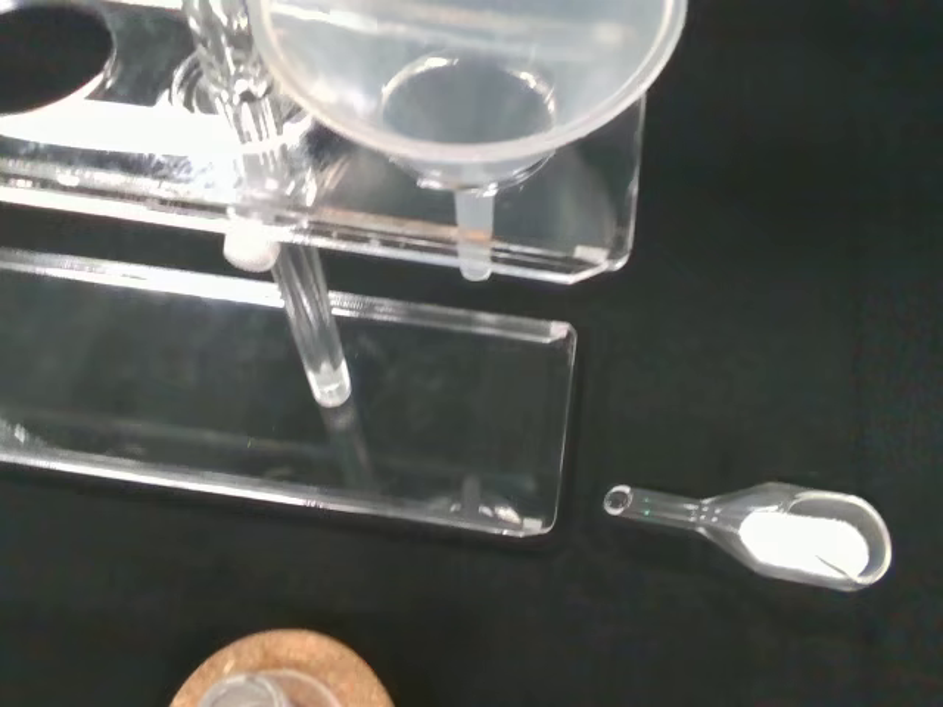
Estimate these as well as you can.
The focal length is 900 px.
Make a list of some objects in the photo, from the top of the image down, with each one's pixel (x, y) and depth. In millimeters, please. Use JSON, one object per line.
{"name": "glass weighing scoop", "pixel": [470, 97], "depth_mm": 224}
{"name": "glass weighing scoop", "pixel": [780, 530], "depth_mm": 346}

